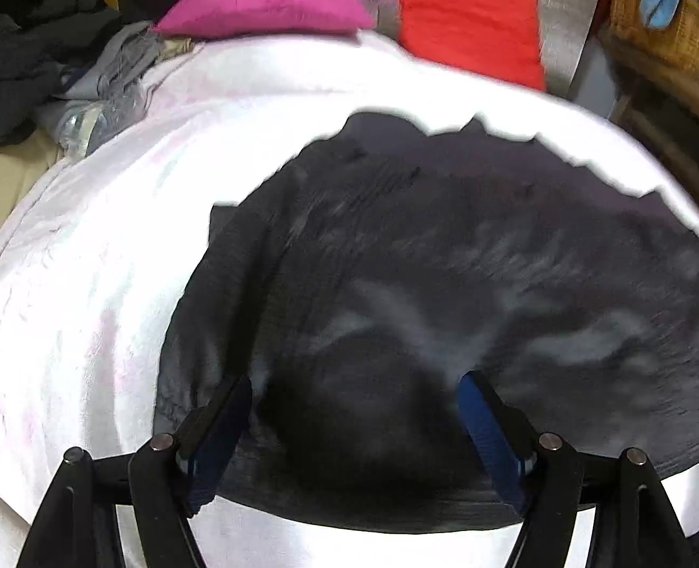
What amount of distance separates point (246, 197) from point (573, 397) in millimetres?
195

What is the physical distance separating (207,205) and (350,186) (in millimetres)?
135

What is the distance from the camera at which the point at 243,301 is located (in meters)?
0.14

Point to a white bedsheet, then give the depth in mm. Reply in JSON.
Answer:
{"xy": [75, 295], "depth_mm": 200}

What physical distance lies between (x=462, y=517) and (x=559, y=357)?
0.08 metres

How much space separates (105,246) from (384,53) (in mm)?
526

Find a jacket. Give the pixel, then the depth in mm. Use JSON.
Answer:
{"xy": [461, 295], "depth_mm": 141}

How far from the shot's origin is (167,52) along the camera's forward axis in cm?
42.6

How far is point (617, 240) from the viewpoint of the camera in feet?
0.54

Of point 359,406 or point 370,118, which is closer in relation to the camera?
point 359,406

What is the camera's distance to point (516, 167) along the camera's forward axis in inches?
9.69

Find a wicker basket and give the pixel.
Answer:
(677, 31)

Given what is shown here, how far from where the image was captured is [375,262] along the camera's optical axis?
0.15 metres

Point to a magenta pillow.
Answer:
(262, 6)

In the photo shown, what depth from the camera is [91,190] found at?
0.29 metres

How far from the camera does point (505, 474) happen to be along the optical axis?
0.216ft

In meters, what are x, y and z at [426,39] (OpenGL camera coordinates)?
(0.176, 0.566, -0.595)

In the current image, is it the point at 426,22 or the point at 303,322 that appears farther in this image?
the point at 426,22

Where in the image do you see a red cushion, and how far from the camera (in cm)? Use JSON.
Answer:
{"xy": [467, 31], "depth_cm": 58.4}

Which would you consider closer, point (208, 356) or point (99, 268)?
point (208, 356)

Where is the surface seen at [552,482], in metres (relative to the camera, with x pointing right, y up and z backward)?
(0.045, -0.044, -0.053)

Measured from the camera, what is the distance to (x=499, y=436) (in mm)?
73
